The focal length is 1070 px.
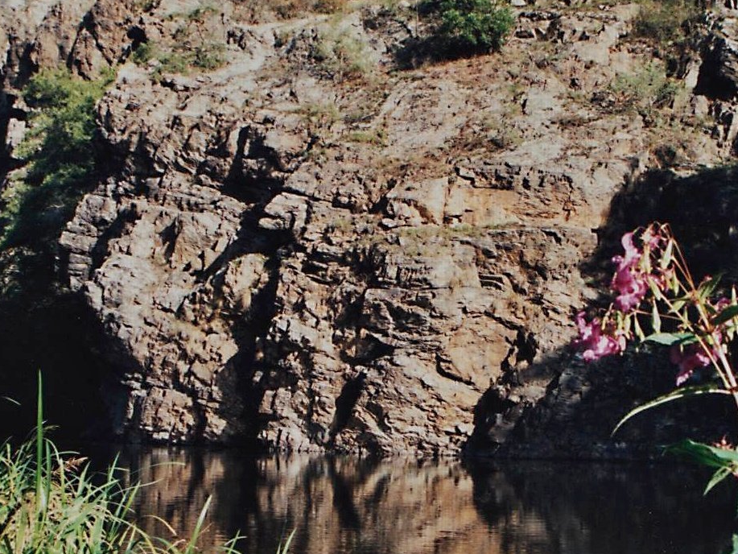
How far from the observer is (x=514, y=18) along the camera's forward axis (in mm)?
27471

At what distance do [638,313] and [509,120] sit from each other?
22.5m

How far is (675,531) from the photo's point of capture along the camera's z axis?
12.1 metres

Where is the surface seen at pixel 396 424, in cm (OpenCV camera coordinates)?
(54, 292, 2117)

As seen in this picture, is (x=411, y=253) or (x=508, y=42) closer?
(x=411, y=253)

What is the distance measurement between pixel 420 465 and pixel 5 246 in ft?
58.3

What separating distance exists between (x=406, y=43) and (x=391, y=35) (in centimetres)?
64

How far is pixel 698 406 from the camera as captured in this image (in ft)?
65.2

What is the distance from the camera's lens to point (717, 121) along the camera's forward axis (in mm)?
24323

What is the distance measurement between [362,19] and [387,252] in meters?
10.3

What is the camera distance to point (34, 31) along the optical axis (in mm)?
40567

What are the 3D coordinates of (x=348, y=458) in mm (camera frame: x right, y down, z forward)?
(-391, 3556, 21038)

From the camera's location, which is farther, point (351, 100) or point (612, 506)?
point (351, 100)

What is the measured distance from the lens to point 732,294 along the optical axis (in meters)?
2.54

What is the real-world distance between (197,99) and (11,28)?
17307 mm

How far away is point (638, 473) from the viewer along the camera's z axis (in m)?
17.8

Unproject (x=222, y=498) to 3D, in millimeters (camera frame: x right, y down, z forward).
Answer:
(-2070, 3136, 15254)

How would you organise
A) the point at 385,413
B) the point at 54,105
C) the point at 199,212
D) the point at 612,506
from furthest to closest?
the point at 54,105, the point at 199,212, the point at 385,413, the point at 612,506

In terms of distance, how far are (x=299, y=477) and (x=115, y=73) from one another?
63.4 feet

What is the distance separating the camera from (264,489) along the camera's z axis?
54.0ft

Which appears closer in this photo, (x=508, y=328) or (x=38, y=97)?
(x=508, y=328)

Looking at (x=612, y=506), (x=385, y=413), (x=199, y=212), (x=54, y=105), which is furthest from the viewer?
(x=54, y=105)

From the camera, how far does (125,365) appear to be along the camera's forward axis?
24.3 m
